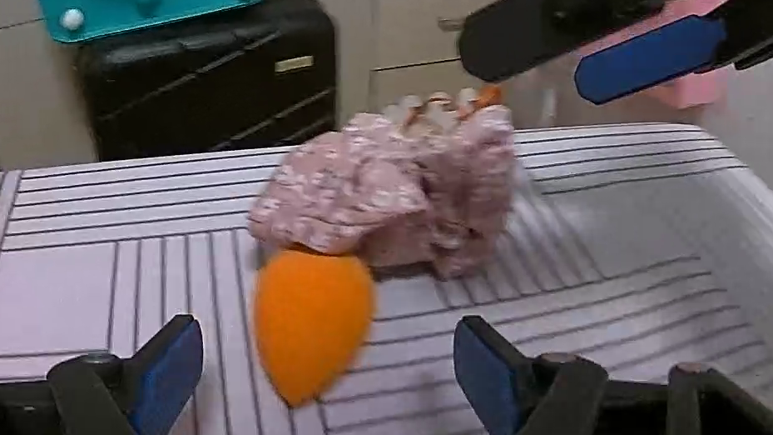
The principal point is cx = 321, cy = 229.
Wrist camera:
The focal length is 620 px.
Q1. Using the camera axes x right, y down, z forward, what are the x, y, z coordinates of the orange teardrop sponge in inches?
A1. (-0.1, 1.4, 7.4)

